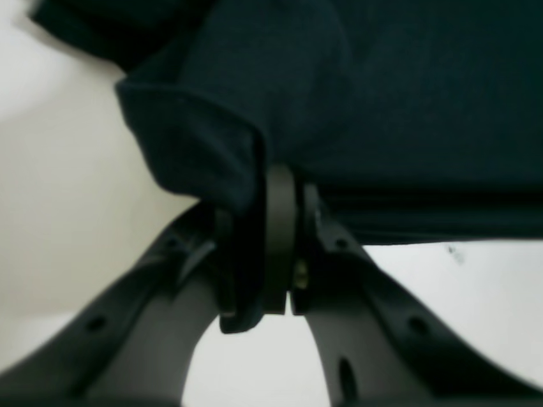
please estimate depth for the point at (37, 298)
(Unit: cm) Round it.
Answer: The camera is 16 centimetres from the point at (37, 298).
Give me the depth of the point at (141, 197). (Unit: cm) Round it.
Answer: Maybe 16 centimetres.
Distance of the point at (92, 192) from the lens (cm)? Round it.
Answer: Maybe 16 centimetres.
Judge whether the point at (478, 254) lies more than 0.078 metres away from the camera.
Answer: yes
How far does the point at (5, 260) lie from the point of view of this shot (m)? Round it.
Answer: The depth is 0.16 metres.
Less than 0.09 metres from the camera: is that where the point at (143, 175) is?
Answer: no
